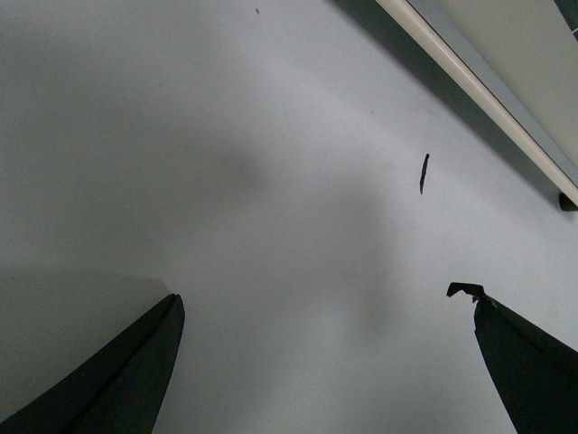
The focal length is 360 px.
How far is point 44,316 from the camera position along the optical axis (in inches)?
3.32

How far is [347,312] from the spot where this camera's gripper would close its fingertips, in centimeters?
4.6

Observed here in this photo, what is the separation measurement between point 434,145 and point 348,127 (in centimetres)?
6.5

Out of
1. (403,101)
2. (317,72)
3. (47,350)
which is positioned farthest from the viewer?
(403,101)

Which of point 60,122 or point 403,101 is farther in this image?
point 403,101

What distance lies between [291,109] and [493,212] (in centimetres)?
16.4

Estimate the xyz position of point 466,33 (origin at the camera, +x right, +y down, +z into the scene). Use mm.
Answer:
(70, -75, 141)

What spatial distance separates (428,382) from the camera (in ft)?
0.55

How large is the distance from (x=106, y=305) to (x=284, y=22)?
4.43 inches

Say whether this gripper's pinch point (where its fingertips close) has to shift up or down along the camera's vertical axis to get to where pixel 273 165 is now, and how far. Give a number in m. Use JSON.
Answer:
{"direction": "up", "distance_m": 0.041}

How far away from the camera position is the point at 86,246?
0.09m

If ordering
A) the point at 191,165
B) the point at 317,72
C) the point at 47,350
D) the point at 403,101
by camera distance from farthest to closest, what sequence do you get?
the point at 403,101 → the point at 317,72 → the point at 191,165 → the point at 47,350

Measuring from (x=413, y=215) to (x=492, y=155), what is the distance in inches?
3.97

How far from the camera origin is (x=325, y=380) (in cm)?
13.3

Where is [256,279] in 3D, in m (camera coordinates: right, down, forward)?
(-0.011, 0.019, 0.119)

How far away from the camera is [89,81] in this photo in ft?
0.30

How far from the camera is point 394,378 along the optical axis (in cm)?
15.5

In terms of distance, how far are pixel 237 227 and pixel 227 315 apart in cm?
2.8

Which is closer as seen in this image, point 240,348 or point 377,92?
point 240,348

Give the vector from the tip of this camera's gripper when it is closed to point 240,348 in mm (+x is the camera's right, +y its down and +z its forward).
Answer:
(-24, 18, 11)

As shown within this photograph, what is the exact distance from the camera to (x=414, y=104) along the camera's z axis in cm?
18.1

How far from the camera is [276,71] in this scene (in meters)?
0.13

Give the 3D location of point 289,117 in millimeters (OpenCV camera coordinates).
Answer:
(0, -38, 131)

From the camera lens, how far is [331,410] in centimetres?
13.3

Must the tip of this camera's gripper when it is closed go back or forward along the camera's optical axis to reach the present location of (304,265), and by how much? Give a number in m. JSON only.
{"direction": "forward", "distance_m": 0.030}

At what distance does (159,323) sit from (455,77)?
0.15m
